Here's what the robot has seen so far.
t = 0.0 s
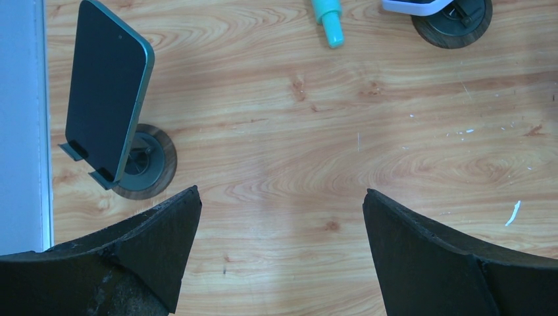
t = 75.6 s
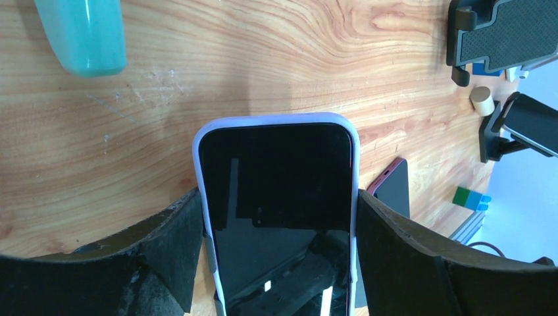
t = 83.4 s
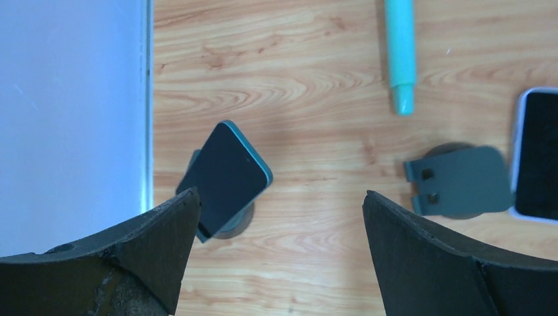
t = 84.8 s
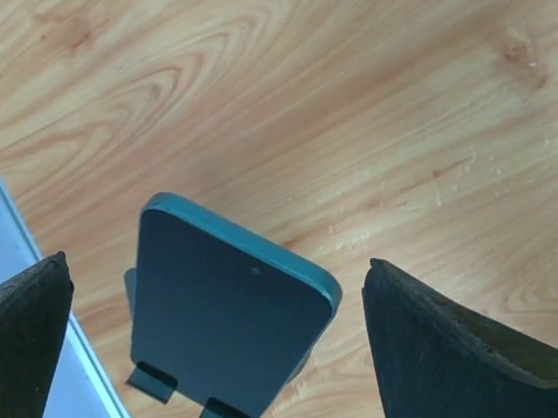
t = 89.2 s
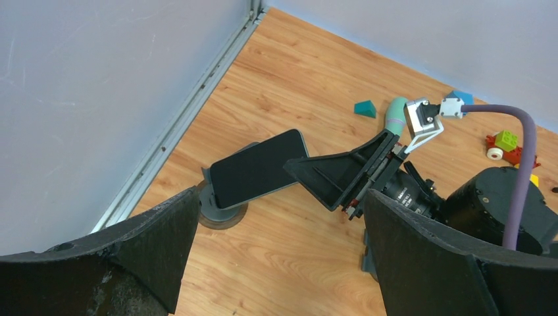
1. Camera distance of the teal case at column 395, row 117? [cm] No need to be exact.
about 57 centimetres
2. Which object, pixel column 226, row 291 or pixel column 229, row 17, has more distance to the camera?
pixel column 229, row 17
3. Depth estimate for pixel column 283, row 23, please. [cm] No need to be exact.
about 68 centimetres
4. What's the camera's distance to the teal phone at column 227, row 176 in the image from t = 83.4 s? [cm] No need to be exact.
about 27 centimetres
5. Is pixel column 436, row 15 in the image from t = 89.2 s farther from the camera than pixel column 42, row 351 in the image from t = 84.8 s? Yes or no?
yes
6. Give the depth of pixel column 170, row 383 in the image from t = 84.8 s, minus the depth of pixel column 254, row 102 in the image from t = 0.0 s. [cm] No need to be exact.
-7 centimetres
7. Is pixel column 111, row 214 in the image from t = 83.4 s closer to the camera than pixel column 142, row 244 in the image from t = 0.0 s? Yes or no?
no
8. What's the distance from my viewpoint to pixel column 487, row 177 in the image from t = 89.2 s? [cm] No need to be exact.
about 23 centimetres
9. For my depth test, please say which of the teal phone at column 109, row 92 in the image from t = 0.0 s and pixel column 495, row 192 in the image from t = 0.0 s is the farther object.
pixel column 495, row 192 in the image from t = 0.0 s
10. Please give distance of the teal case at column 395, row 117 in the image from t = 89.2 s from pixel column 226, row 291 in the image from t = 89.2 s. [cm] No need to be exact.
about 45 centimetres
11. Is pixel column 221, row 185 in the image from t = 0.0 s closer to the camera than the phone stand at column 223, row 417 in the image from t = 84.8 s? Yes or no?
no
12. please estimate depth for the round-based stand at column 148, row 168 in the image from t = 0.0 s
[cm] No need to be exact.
about 34 centimetres
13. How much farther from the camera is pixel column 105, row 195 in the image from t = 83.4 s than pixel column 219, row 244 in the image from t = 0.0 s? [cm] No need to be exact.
8 centimetres
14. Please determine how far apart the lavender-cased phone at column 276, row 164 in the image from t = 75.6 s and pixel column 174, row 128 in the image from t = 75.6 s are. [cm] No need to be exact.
about 5 centimetres
